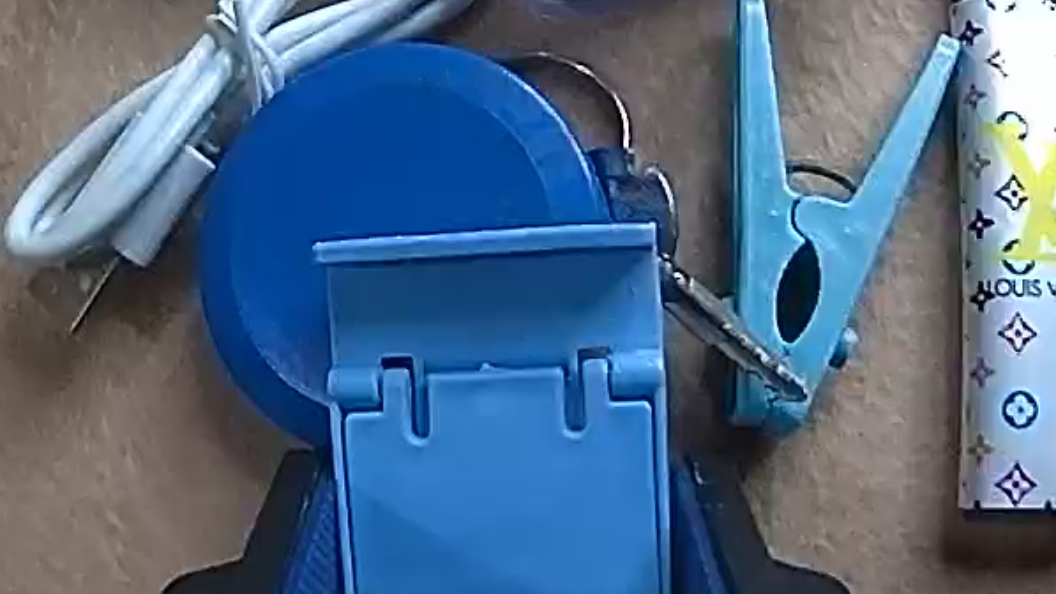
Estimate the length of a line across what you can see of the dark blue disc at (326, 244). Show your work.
True size ≈ 4.8 cm
Edges: (208, 331), (537, 92)
Apparent size = √((537 − 208)² + (331 − 92)²) = 407 px
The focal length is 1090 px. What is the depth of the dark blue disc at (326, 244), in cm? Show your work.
Distance from the camera = focal length × true size ÷ apparent size = 1090 × 4.8 ÷ 407 = 12.9 cm
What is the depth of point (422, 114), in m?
0.13
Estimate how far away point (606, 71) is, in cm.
14.5
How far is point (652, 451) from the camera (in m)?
0.11
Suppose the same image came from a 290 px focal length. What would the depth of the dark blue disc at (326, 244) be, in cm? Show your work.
Distance from the camera = focal length × true size ÷ apparent size = 290 × 4.8 ÷ 407 = 3.4 cm
